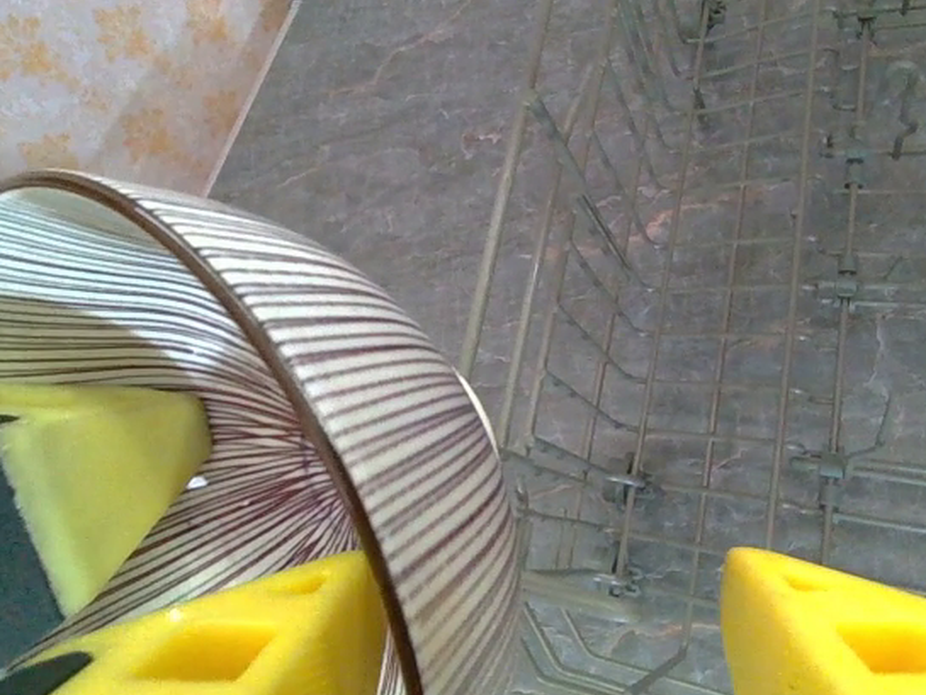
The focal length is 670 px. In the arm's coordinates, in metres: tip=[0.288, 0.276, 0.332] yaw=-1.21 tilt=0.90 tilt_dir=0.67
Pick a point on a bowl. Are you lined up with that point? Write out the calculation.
Bowl: pixel (391, 439)
Going straight down, the gripper lands at: (553, 580)
Offset right in the image ≈ -0.005 m
Offset up in the image ≈ 0.013 m
Image right, in the arm's axes = (cos(yaw), sin(yaw)) = (cos(-1.21), sin(-1.21)) = (0.353, -0.936)
Image up, in the arm's axes = (-sin(yaw), cos(yaw)) = (0.936, 0.353)
Move = offset right × image right + offset up × image up = -0.005 × (0.353, -0.936) + 0.013 × (0.936, 0.353) = (0.010, 0.009) m
Target = tip + move = (0.288, 0.276) + (0.010, 0.009) = (0.298, 0.285) m
Length of the move = √(0.010² + 0.009²) = 0.013 m
Lined up (within 0.02 m)? 0.013 < 0.02, so yes
